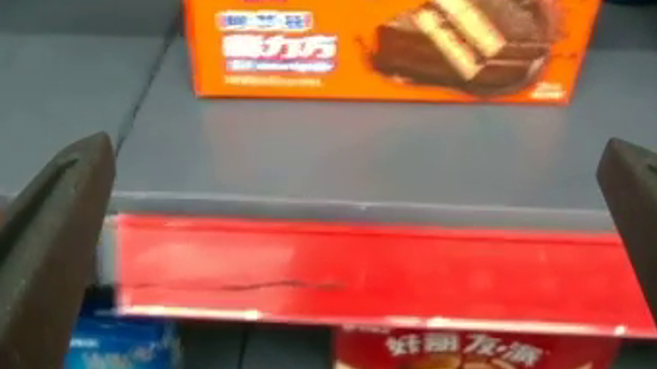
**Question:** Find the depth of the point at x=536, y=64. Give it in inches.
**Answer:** The point at x=536, y=64 appears at a camera distance of 12.0 in.

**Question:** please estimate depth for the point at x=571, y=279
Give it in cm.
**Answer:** Looking through the camera, the point at x=571, y=279 is about 25.6 cm away.

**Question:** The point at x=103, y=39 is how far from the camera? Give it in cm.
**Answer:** The point at x=103, y=39 is at a depth of 35.2 cm.

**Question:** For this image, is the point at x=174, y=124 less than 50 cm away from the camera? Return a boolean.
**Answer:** true

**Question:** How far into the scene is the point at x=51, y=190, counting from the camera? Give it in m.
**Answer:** The z-distance from the camera to the point at x=51, y=190 is 0.103 m.

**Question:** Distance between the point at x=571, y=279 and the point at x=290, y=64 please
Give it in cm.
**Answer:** The direct distance between the point at x=571, y=279 and the point at x=290, y=64 works out to 15.6 cm.

